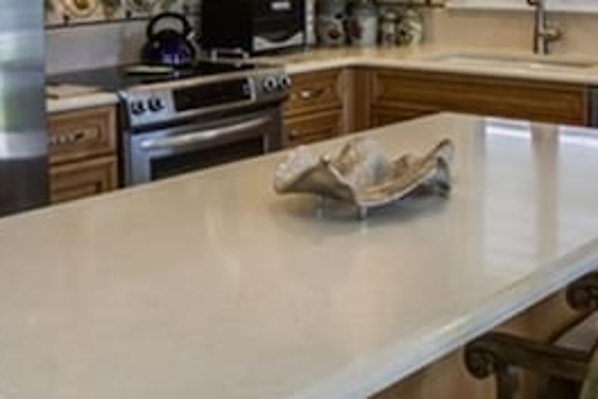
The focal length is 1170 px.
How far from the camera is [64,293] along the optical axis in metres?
1.73

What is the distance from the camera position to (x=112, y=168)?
13.1 ft

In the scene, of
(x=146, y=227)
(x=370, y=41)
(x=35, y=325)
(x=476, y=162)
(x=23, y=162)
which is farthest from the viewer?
(x=370, y=41)

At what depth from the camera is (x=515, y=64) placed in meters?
4.74

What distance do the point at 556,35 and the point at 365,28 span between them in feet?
2.99

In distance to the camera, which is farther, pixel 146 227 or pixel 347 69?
pixel 347 69

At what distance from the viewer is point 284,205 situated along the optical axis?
226cm

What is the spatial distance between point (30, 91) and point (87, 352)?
208 cm

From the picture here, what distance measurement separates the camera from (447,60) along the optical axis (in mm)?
4925

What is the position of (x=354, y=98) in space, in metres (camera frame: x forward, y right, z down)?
(4.97, 0.24, -0.43)

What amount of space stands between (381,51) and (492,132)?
2.29 metres

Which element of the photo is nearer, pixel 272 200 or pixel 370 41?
pixel 272 200

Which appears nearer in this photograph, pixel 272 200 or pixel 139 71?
pixel 272 200

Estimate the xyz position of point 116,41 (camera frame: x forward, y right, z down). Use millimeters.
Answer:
(4793, -735, -640)

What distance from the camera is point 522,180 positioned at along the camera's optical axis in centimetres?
240

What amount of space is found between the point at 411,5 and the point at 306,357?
168 inches

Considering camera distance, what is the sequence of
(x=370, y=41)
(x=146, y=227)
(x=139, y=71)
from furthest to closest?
(x=370, y=41) → (x=139, y=71) → (x=146, y=227)

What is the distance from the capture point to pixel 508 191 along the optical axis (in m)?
2.30

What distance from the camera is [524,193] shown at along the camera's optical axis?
7.47ft

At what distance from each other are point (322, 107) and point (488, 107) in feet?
2.27

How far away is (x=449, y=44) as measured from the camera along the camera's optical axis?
5420mm

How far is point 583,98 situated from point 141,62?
1782 millimetres

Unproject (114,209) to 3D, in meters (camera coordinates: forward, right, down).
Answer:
(2.27, -0.35, 0.02)
